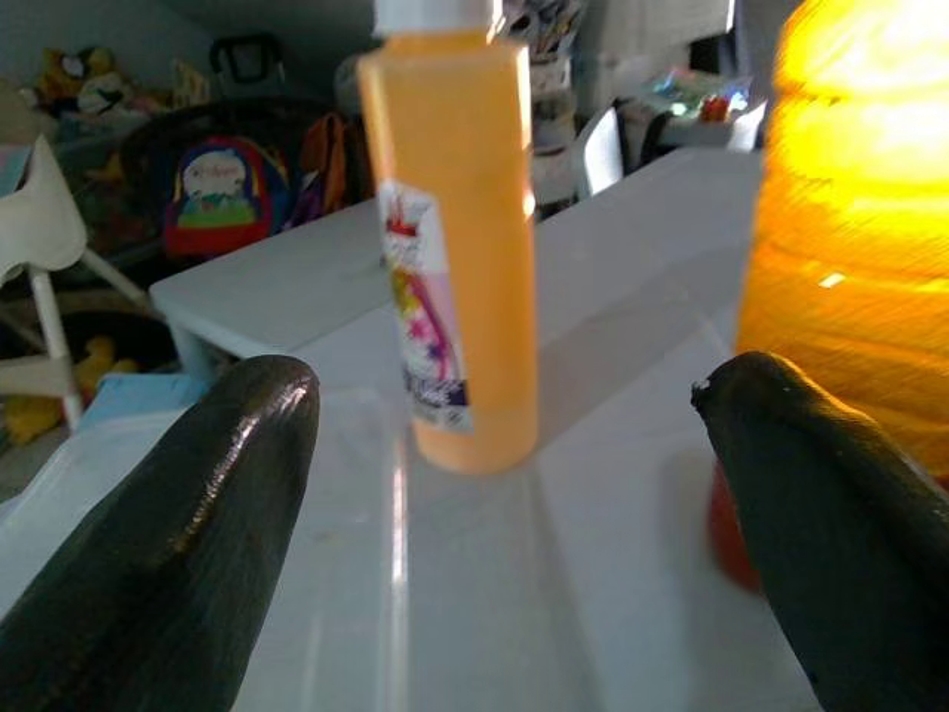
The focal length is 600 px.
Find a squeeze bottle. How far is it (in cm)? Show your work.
Position in the image: (452, 236)
Edges: (382, 238), (533, 232)
Size in the image = √((533 - 382)² + (238 - 232)²) = 151 px
Actual size ≈ 5.2 cm
Depth = focal length × actual size / size in the image = 600 × 5.2 / 151 = 20.7 cm
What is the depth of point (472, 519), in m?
0.22
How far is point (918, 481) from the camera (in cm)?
6.3
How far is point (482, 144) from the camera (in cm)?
18.1
